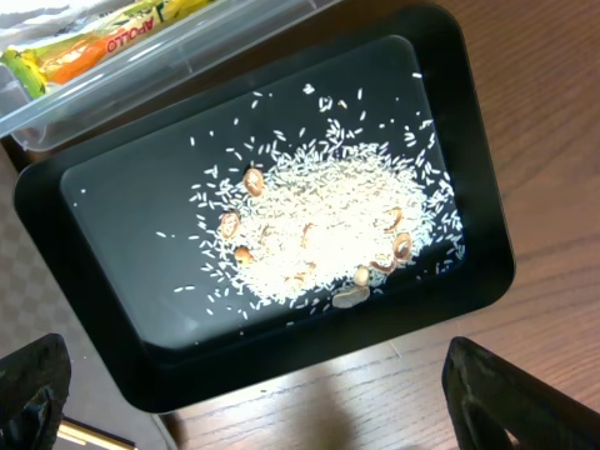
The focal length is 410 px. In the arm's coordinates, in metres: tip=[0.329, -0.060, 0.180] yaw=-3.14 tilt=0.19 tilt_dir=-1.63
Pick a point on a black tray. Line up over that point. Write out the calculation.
Black tray: at (181, 356)
Going straight down, the gripper lands at: (249, 208)
Error right in the picture ~ -0.052 m
Error up in the picture ~ -0.120 m
Picture right, in the arm's axes = (cos(yaw), sin(yaw)) = (cos(-3.14), sin(-3.14)) = (-1.000, -0.002)
Picture up, in the arm's axes = (-sin(yaw), cos(yaw)) = (0.002, -1.000)
Move = error right * picture right + error up * picture up = -0.052 * (-1.000, -0.002) + (-0.120) * (0.002, -1.000) = (0.052, 0.120) m
Goal = tip + move = (0.329, -0.060) + (0.052, 0.120) = (0.381, 0.060) m
Distance to move = sqrt(0.052**2 + 0.120**2) = 0.131 m
Lined up already (within 0.02 m)? 0.131 >= 0.02, so no
